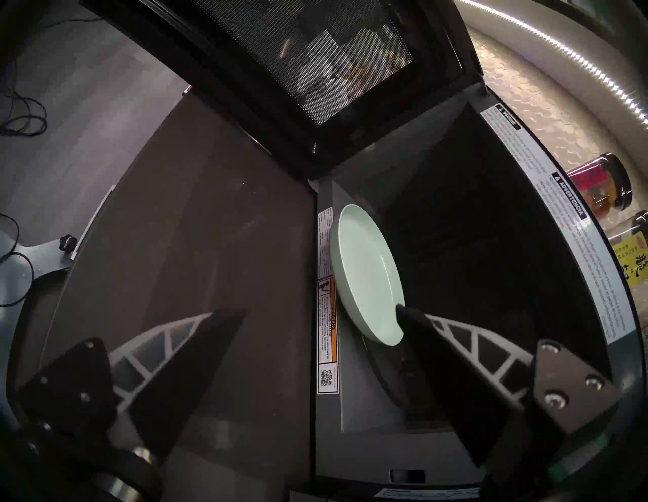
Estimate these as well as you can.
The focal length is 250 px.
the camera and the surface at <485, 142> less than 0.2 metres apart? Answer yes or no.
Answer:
no
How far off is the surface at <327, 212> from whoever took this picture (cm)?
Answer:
37.7 centimetres
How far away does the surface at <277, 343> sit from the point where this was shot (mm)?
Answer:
252 millimetres
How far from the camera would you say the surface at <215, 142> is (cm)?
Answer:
28.7 centimetres
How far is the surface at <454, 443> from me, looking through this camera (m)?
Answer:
0.154 metres
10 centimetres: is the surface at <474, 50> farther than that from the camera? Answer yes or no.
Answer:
yes
